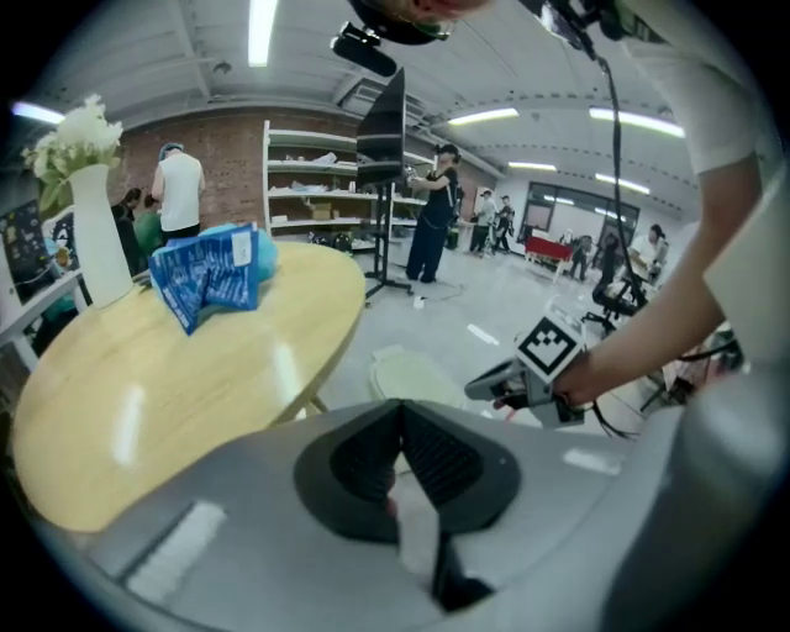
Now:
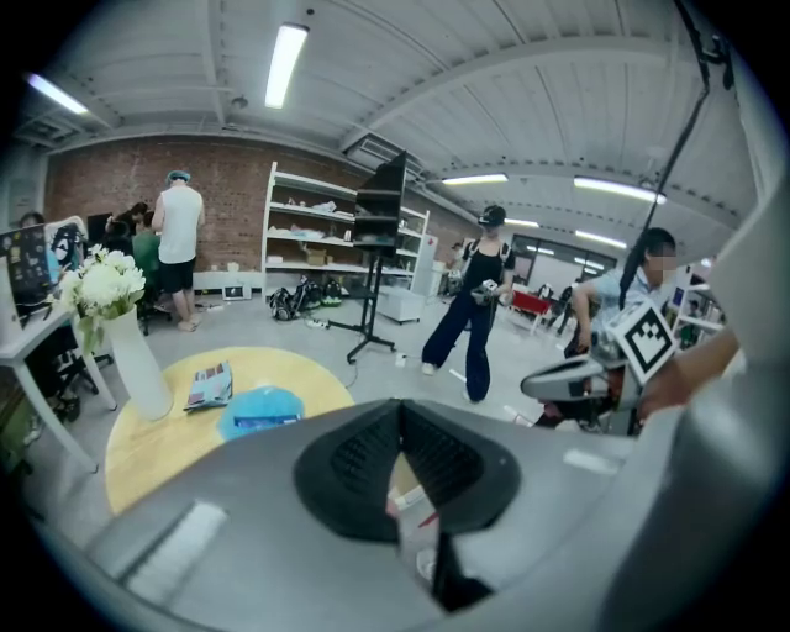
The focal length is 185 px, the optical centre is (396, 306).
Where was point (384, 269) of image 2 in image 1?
[394, 219]
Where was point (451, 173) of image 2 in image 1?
[456, 113]
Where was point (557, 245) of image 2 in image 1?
[576, 192]
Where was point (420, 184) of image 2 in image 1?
[424, 129]
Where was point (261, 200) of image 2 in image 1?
[258, 164]
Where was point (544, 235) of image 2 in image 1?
[563, 181]
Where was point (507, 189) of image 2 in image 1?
[519, 128]
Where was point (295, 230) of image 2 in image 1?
[296, 186]
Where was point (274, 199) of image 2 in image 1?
[271, 157]
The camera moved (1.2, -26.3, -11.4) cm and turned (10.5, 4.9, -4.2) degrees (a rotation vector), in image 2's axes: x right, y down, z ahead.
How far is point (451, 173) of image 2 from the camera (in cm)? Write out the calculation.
Match in image 1: (456, 113)
Lens distortion: too large to triangulate
Estimated depth ≈ 314.6 cm
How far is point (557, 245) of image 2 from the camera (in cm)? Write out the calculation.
Match in image 1: (576, 192)
Lens distortion: too large to triangulate
Estimated depth ≈ 470.1 cm
